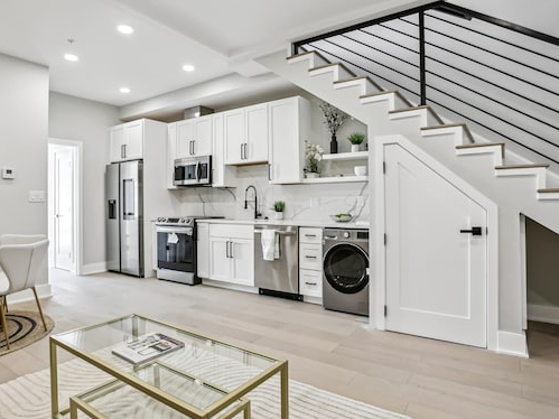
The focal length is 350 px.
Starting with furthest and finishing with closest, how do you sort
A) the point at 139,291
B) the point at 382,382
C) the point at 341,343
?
1. the point at 139,291
2. the point at 341,343
3. the point at 382,382

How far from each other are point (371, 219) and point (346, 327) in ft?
3.35

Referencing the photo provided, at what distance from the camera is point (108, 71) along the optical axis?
4.45 meters

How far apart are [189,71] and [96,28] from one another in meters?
1.32

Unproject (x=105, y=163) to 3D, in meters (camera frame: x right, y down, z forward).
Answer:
(-2.96, -0.79, 5.89)

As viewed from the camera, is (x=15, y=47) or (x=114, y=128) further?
(x=114, y=128)

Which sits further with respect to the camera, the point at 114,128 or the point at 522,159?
the point at 114,128

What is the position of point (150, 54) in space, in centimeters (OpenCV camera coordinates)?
(-149, -179, 399)

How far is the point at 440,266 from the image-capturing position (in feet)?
9.73

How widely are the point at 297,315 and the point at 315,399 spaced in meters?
1.59

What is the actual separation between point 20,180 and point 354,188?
4.00 m

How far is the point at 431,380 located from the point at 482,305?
2.77ft

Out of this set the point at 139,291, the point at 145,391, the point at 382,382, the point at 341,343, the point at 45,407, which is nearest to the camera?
the point at 145,391

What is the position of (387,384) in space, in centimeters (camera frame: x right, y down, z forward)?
(67, 109, 226)

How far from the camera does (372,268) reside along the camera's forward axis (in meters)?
3.25

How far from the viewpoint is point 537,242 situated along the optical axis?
138 inches

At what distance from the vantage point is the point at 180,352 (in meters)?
1.75

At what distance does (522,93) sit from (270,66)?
2534 millimetres

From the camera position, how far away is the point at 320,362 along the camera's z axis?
2559 mm

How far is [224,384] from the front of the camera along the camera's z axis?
1.54m

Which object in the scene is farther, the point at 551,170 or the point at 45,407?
the point at 551,170

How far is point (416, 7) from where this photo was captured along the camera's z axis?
3.15 metres

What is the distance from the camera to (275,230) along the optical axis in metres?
4.19
